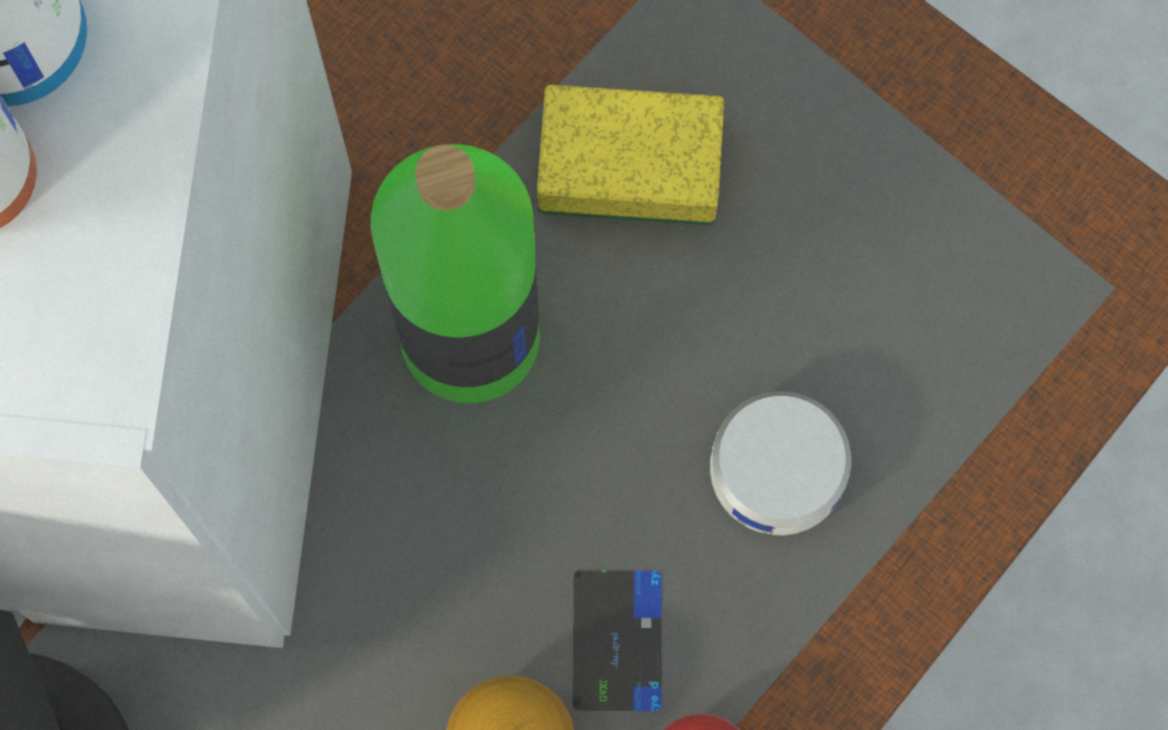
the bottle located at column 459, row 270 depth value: 1.31 m.
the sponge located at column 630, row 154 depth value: 1.55 m.
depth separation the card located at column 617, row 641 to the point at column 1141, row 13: 0.79 m.
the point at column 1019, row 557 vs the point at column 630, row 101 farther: The point at column 1019, row 557.
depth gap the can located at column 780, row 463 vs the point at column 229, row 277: 0.34 m.
